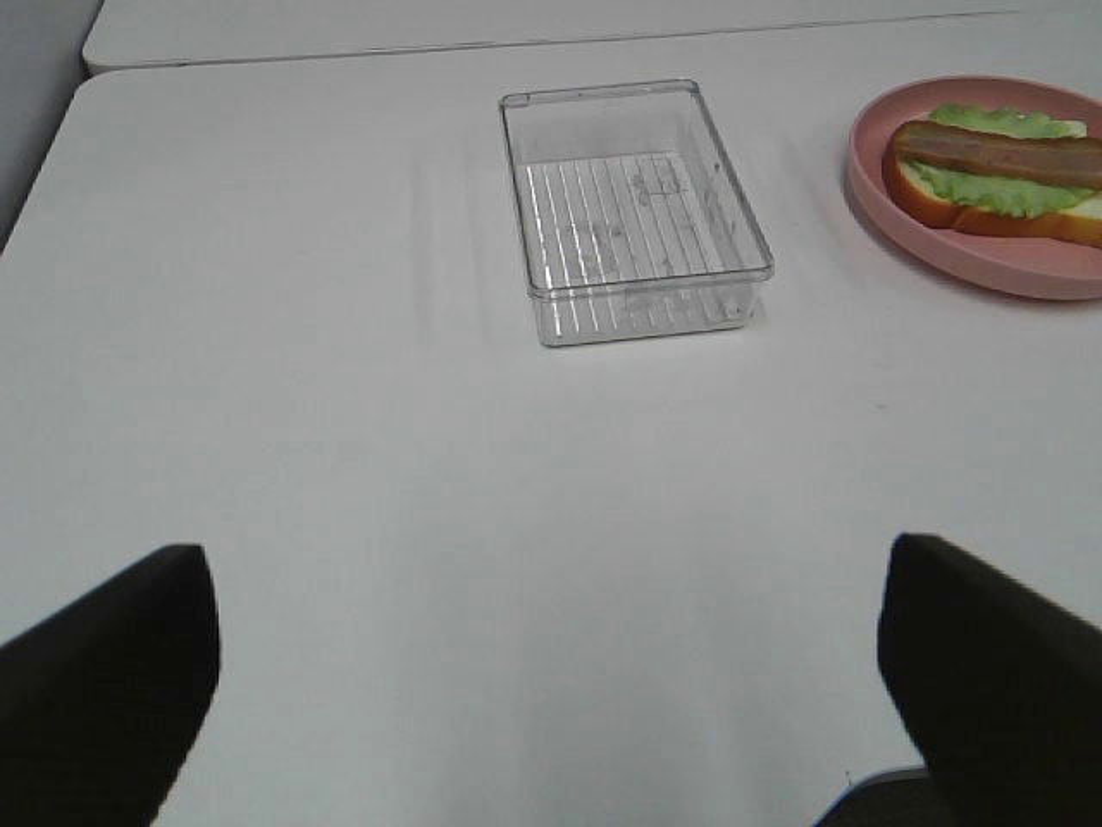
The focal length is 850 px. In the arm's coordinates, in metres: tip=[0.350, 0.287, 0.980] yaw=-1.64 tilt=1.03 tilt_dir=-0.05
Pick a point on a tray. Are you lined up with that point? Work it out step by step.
Tray: at (744, 233)
Going straight down, the gripper lands: below the image
Gap right in the image ≈ 0.115 m
Gap up in the image ≈ 0.321 m
Image right, in the arm's axes = (cos(yaw), sin(yaw)) = (cos(-1.64), sin(-1.64)) = (-0.069, -0.998)
Image up, in the arm's axes = (-sin(yaw), cos(yaw)) = (0.998, -0.069)
Move = gap right × image right + gap up × image up = 0.115 × (-0.069, -0.998) + 0.321 × (0.998, -0.069) = (0.312, -0.137) m
Goal = tip + move = (0.350, 0.287) + (0.312, -0.137) = (0.662, 0.150) m
Distance to move = √(0.312² + (-0.137)²) = 0.341 m
Lined up (within 0.02 m)? 0.341 ≥ 0.02, so no
